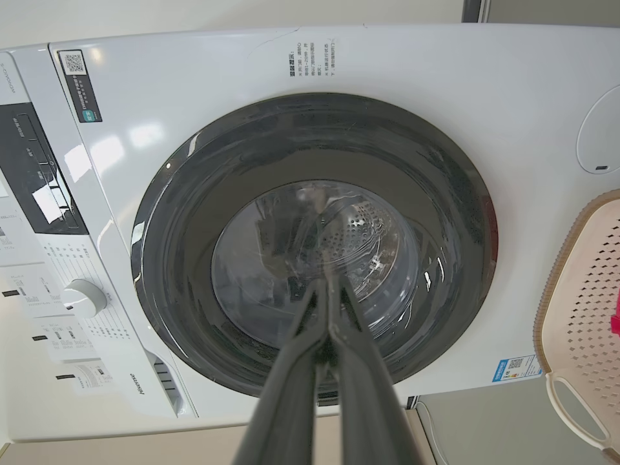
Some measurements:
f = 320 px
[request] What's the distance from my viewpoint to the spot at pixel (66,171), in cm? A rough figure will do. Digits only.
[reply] 35
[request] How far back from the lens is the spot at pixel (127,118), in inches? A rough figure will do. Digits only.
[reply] 13
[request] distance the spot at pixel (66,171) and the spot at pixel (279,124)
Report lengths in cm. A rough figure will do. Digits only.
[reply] 24
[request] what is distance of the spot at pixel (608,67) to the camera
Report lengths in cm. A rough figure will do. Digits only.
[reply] 30
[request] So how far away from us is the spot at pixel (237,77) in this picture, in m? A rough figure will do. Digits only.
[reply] 0.31
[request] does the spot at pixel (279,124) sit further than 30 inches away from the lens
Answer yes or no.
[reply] No
